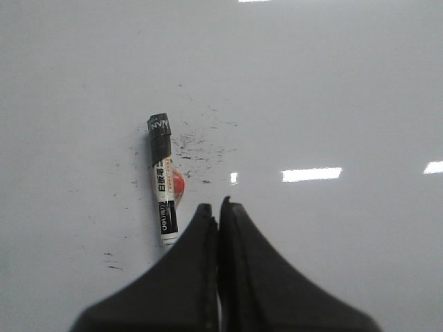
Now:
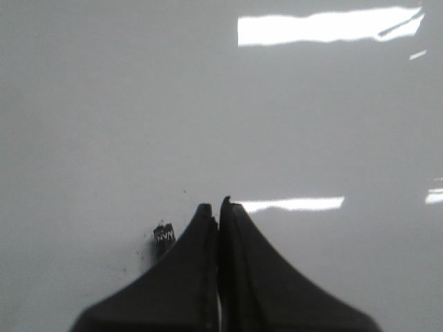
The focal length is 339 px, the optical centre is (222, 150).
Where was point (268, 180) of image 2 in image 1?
[267, 67]
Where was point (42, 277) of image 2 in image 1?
[23, 161]
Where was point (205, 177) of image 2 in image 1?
[197, 63]
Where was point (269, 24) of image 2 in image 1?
out of view
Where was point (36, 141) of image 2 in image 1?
[12, 22]
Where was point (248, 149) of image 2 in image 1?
[244, 35]
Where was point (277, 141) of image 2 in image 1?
[276, 26]
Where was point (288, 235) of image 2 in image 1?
[286, 124]
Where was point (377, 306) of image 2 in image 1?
[379, 196]
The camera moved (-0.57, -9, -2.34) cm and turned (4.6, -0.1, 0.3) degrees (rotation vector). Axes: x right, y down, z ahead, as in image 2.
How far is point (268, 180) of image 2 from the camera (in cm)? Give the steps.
Match in image 1: (267, 67)
Lens distortion: small
Corrected for the turn = (267, 67) rotated by (-4.6, 0.1, -0.3) degrees = (267, 95)
Parallax in y = 95 − 180 = -85 px
Pixels from centre = 95 − 150 = -55 px
Depth = (focal length × move down − pixels from centre × move ahead) / parallax = (339 × (-9) − (-55) × (-2.34)) / (-85) = (-3051 − 128.7) / (-85) = -3179.7 / (-85) = 37.4 cm
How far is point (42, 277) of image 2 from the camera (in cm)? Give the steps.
Match in image 1: (23, 161)
Lens distortion: small
Corrected for the turn = (23, 161) rotated by (-4.6, 0.1, -0.3) degrees = (23, 189)
Parallax in y = 189 − 277 = -88 px
Pixels from centre = 189 − 150 = 39 px
Depth = (focal length × move down − pixels from centre × move ahead) / parallax = (339 × (-9) − 39 × (-2.34)) / (-88) = (-3051 − (-91.26)) / (-88) = -2959.74 / (-88) = 33.6 cm
